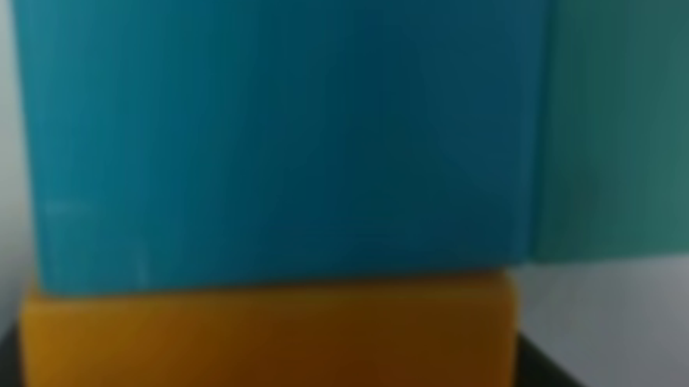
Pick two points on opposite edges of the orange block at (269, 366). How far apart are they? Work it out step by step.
Physical size ≈ 4.5 cm
Edges: (24, 366), (513, 366)
Size in pixels = 513 − 24 = 489 px
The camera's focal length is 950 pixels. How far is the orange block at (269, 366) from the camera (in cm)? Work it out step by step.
Distance from the camera = focal length × physical size / size in pixels = 950 × 4.5 / 489 = 8.7 cm
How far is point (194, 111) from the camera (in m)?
0.082
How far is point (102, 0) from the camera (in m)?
0.079
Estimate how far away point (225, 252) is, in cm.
8.6
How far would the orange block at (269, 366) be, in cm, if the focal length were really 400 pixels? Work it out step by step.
Distance from the camera = focal length × physical size / size in pixels = 400 × 4.5 / 489 = 3.7 cm
